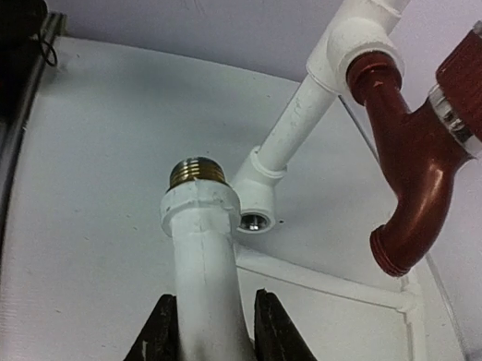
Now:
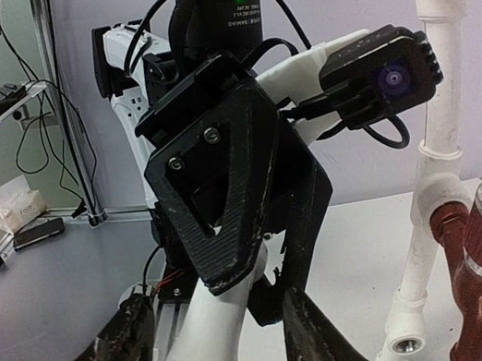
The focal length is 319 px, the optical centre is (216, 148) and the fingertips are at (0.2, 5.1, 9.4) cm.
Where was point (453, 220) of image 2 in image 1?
[382, 73]
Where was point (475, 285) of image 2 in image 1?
[432, 149]
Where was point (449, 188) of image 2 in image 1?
[380, 40]
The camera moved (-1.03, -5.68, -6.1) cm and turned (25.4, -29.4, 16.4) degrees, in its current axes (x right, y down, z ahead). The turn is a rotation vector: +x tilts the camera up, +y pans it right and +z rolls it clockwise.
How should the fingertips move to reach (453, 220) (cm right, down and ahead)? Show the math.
Match in image 1: (382, 73)
Lens distortion: too large to triangulate
Estimated depth: about 14.9 cm
Right of the camera: about 14.0 cm
Down from the camera: about 4.2 cm
From the fingertips = (right, down, depth) - fingertips = (14.0, 4.2, 14.9) - (0.2, 5.1, 9.4) = (13.8, -0.9, 5.5) cm
Is that point where the fingertips would close? no
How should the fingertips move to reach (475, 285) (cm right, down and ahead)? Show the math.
Match in image 1: (432, 149)
Lens distortion: too large to triangulate
Estimated depth: about 9.8 cm
Right of the camera: about 11.3 cm
Down from the camera: about 6.0 cm
From the fingertips = (right, down, depth) - fingertips = (11.3, 6.0, 9.8) - (0.2, 5.1, 9.4) = (11.1, 0.9, 0.4) cm
Is that point where the fingertips would close? no
